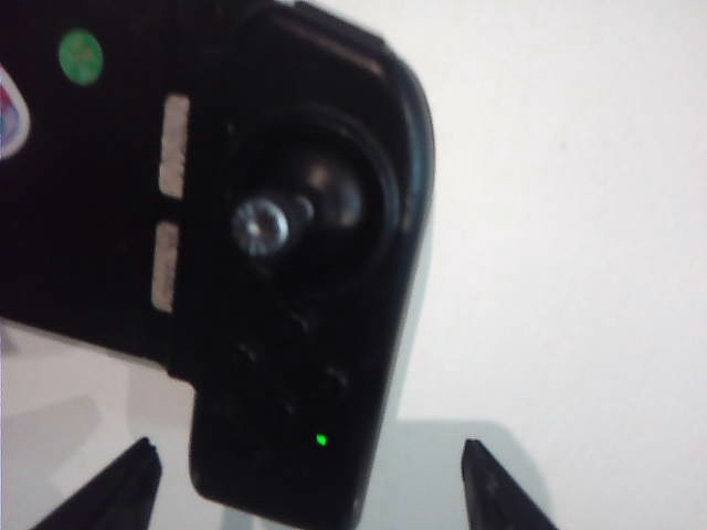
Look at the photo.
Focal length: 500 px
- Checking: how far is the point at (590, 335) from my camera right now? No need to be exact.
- 12 centimeters from the camera.
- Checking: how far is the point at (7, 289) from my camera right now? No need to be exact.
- 13 centimeters from the camera.
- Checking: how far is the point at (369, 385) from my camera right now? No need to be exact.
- 10 centimeters from the camera.
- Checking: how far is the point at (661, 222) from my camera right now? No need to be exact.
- 12 centimeters from the camera.
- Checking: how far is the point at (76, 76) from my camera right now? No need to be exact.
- 11 centimeters from the camera.
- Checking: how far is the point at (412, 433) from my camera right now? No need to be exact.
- 14 centimeters from the camera.
